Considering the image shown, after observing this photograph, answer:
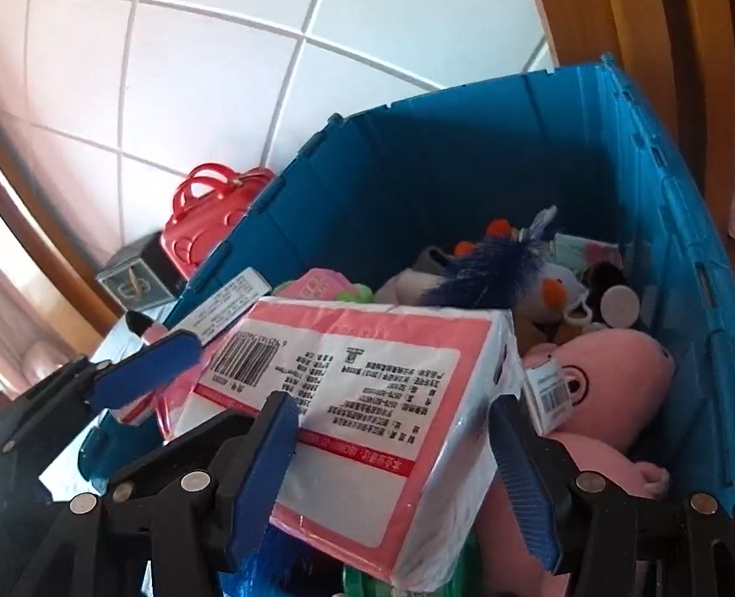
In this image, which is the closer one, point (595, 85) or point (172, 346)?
point (172, 346)

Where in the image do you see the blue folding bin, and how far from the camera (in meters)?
(535, 141), 0.477 meters

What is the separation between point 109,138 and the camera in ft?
2.851

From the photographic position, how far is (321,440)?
0.368ft

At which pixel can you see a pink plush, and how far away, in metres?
(601, 379), 0.172 metres

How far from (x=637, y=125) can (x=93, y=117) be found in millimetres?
1157

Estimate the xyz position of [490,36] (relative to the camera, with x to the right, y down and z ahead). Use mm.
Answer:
(218, -480, 611)

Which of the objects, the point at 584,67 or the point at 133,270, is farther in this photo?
the point at 133,270

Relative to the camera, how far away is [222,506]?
0.225ft

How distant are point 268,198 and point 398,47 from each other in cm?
45.4

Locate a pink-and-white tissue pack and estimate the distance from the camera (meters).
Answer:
[376, 373], 0.119 meters

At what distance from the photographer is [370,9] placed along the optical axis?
0.611m

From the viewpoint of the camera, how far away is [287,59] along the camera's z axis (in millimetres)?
700

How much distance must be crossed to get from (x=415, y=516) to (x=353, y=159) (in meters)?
0.536

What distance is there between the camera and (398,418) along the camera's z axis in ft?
0.348

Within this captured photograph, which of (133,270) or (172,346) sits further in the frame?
(133,270)

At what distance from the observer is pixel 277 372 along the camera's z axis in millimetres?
138

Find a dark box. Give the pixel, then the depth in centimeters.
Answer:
[135,283], 104.9 centimeters

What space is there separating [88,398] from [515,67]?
79.7 cm

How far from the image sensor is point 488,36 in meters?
0.610

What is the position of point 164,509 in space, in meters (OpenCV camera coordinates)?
(-0.040, 0.041, 0.065)
